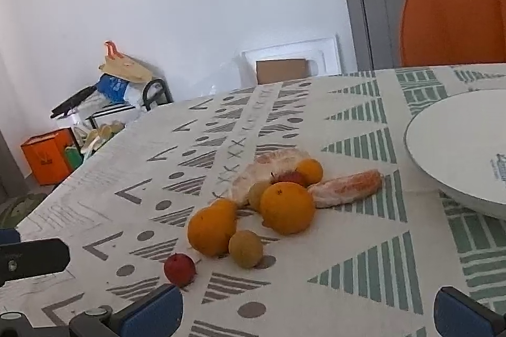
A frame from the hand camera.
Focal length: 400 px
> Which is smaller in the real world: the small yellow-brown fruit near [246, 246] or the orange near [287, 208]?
The small yellow-brown fruit
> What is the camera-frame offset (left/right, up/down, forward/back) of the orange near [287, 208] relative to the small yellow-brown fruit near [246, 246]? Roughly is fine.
Right by 3cm; up by 3cm; forward by 1cm
